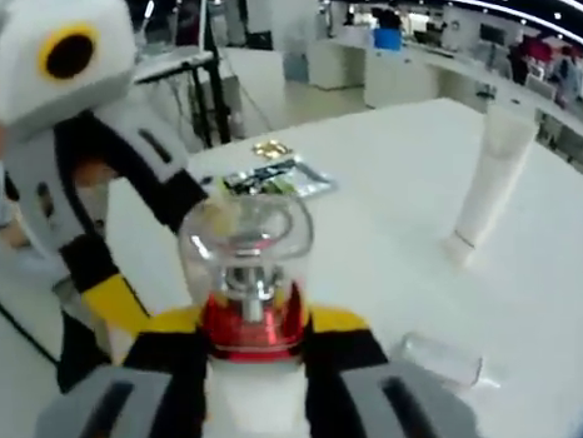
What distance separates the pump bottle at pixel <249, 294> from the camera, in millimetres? approx. 76 mm
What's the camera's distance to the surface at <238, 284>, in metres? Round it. approx. 0.07 m
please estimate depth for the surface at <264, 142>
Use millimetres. approx. 517 mm
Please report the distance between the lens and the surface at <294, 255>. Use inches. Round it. approx. 3 in
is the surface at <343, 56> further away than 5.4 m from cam no
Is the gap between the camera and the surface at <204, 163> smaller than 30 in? yes
